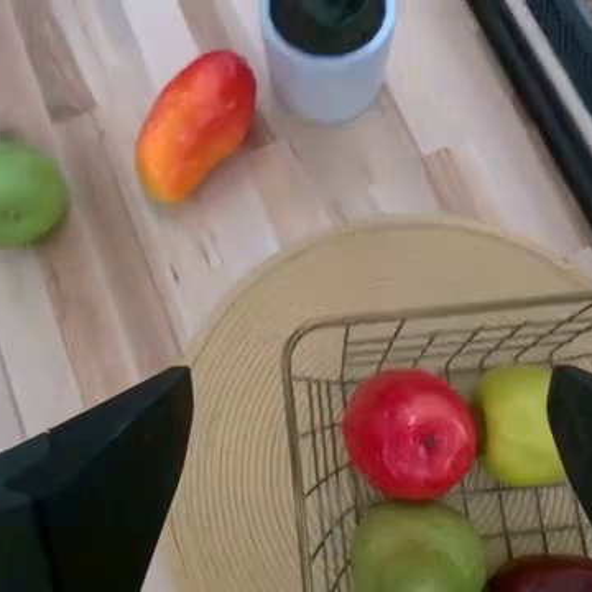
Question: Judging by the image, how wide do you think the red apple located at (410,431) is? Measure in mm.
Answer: Approx. 78 millimetres.

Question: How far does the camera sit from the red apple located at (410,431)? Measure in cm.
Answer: Approx. 30.7 centimetres.

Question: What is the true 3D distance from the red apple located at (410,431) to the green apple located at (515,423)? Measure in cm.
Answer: Approx. 6.3 centimetres.

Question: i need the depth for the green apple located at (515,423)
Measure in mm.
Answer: Approx. 314 millimetres.

